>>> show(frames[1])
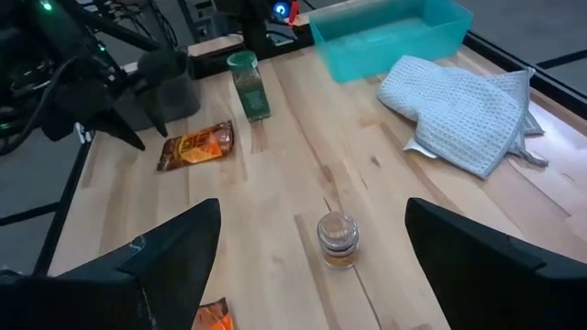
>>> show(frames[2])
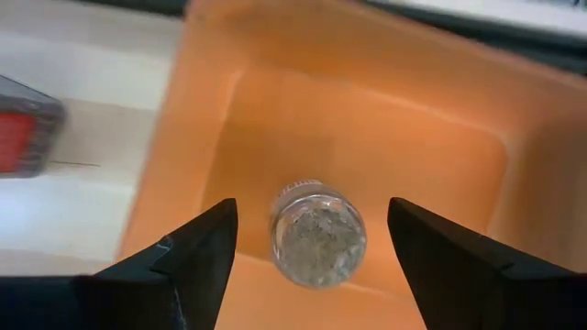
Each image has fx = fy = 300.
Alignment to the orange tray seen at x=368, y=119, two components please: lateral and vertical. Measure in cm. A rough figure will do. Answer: Right by 3 centimetres, then up by 2 centimetres.
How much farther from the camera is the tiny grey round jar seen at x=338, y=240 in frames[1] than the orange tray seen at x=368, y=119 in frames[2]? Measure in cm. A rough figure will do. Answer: 10 centimetres.
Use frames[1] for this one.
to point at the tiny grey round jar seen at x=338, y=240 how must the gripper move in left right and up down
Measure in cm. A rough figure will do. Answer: Right by 3 centimetres, then down by 11 centimetres.
